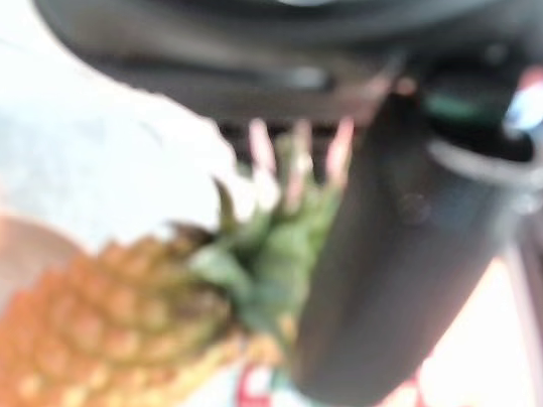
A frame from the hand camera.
Distance between the spot at (341, 146) and the spot at (1, 334) please
[centimeters] Roughly is fine. 18
Distance between the spot at (16, 218) and the spot at (484, 91) please
[centimeters] Roughly is fine. 25
Distance between the spot at (200, 299) and the spot at (243, 199) please
[centimeters] Roughly is fine. 8
From where the camera stands, is the spot at (1, 334) or the spot at (484, 91) closer? spot at (484, 91)
Out of the spot at (320, 213) and the spot at (243, 199), which is closer in? spot at (320, 213)
closest to cam between the spot at (200, 299) and the spot at (341, 146)? spot at (341, 146)
Along the viewing direction, how far away is the spot at (16, 218)? [centimeters] Roughly is fine. 20
